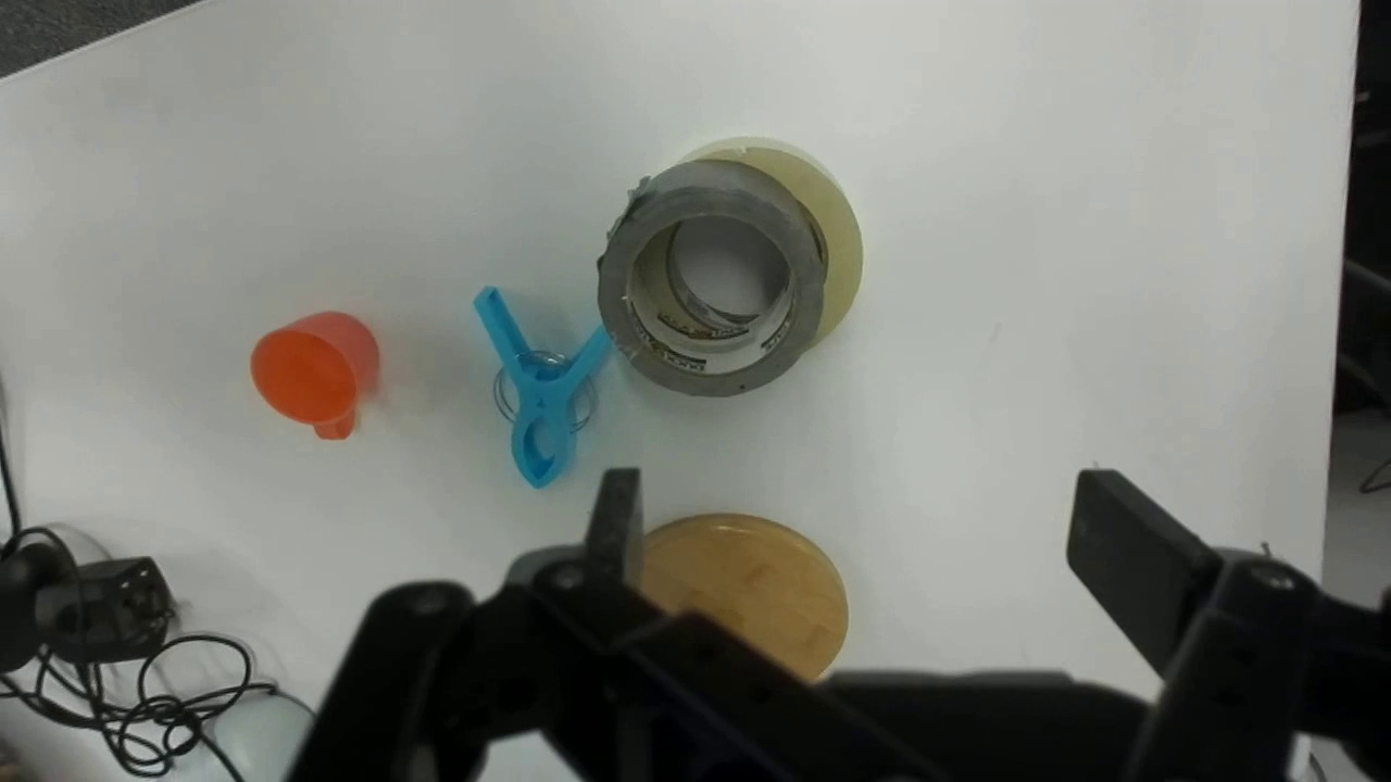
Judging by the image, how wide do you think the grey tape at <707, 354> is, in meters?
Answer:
About 0.10m
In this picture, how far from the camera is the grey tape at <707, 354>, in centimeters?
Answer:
About 39cm
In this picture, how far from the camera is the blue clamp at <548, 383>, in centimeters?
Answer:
About 44cm
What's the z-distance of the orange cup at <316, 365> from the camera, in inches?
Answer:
About 17in
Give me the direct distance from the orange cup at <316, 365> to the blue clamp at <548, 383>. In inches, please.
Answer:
About 5in
